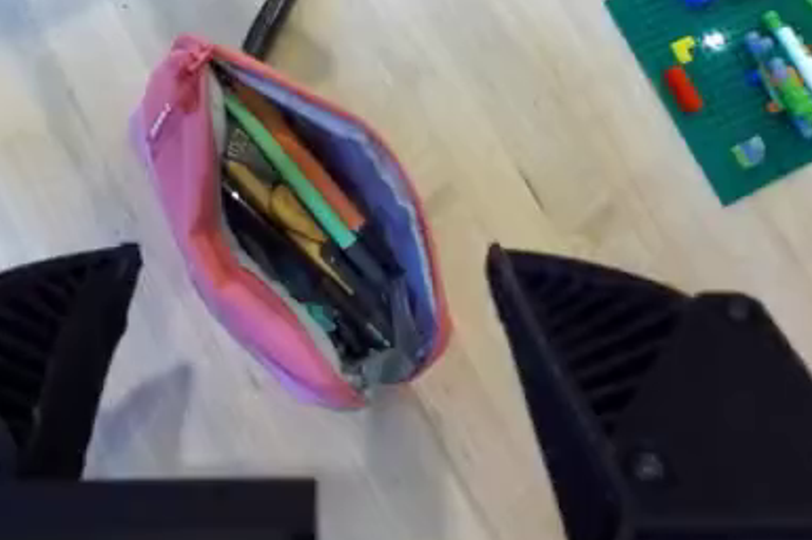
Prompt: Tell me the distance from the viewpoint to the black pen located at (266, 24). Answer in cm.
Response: 48.7 cm.

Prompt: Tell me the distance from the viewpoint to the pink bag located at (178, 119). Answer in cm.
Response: 39.8 cm.

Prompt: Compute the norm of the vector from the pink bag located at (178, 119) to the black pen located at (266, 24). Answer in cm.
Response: 11.9 cm.

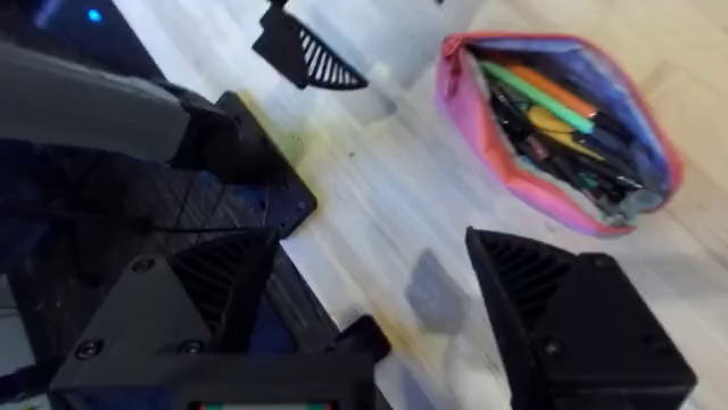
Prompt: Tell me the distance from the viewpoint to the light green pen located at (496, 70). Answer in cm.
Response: 35.8 cm.

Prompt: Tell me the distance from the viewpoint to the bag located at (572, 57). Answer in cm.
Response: 30.4 cm.

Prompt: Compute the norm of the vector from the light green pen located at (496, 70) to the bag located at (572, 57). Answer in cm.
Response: 6.7 cm.

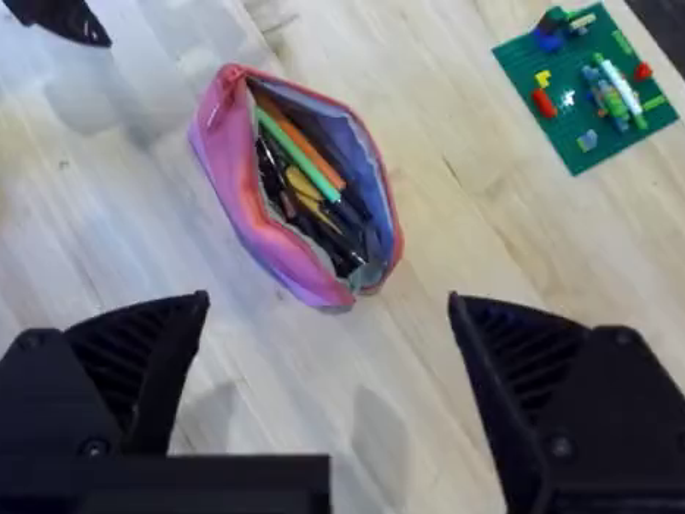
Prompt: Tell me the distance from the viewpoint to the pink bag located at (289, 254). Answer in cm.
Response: 40.7 cm.

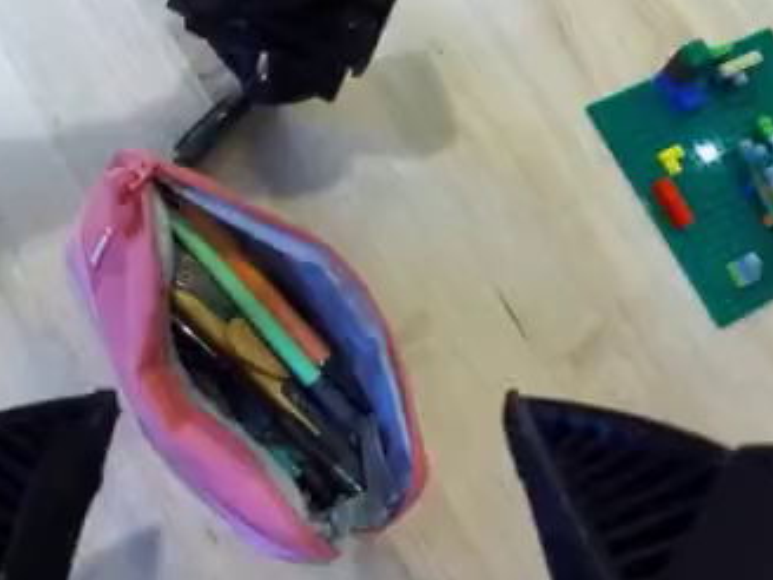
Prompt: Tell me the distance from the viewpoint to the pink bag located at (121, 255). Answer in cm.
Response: 40.2 cm.

